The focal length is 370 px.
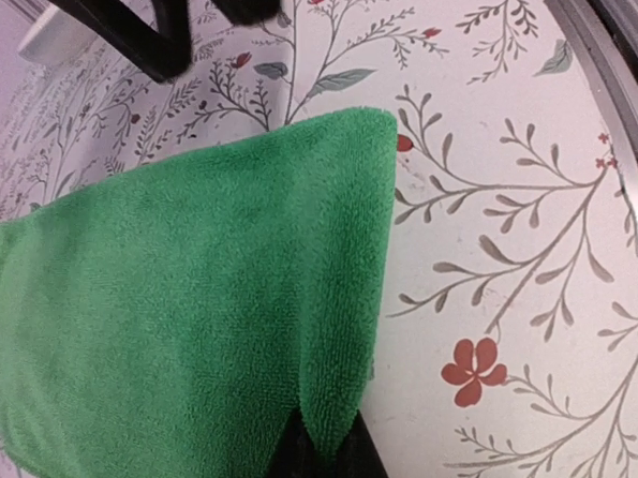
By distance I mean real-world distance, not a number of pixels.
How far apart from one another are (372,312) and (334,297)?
0.035 ft

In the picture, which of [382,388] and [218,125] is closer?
[382,388]

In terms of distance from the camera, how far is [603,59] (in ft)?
0.355

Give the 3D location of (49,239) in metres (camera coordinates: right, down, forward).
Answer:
(-0.154, 0.000, 0.171)

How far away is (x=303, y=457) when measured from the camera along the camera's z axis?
0.227ft

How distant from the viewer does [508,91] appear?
0.114 meters

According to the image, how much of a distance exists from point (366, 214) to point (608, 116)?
0.097 m

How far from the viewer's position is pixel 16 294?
17.2cm

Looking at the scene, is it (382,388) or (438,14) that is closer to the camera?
(382,388)

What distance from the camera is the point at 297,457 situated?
6.9 centimetres

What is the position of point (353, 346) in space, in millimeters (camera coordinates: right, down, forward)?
(8, 27, 88)

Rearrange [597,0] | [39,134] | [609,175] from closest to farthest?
[609,175], [597,0], [39,134]

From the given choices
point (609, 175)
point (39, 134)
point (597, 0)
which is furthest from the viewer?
point (39, 134)

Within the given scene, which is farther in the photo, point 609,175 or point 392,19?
point 392,19

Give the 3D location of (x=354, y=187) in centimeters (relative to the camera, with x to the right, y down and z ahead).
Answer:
(1.0, -1.5, 10.4)

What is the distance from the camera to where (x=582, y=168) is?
0.095 m

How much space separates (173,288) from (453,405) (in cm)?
9.8

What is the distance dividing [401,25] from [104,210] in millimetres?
166

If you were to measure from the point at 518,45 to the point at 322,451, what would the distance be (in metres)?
0.158

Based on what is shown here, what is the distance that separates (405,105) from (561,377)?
4.18 inches

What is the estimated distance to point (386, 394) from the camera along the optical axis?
97mm

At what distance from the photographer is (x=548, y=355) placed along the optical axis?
8.3cm

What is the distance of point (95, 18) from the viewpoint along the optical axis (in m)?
0.088
